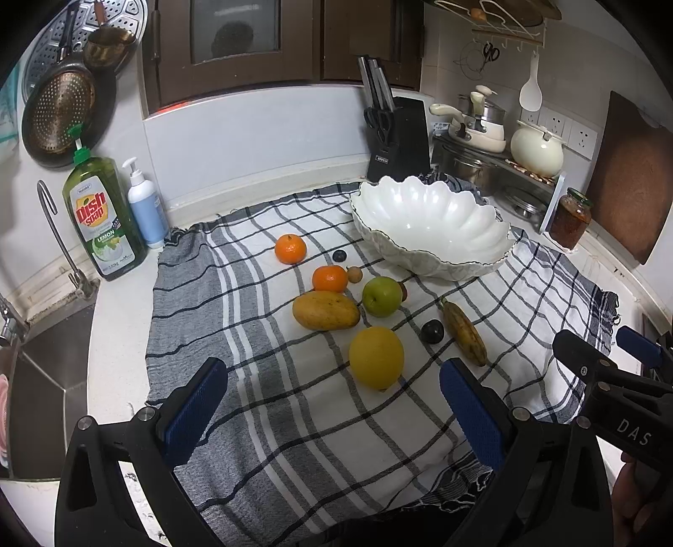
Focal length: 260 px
### In the actual world, the checked cloth @ 300,451 is how far from the white scalloped bowl @ 431,230?
Approx. 42.6 cm.

### teleop here, will the green apple fit between the pads at 7 cm open? Yes or no?
Yes.

### Give me the width of the lemon, please.
Approx. 5.2 cm.

### What depth would a depth sensor at the camera report for the lemon?
Approx. 23.1 cm.

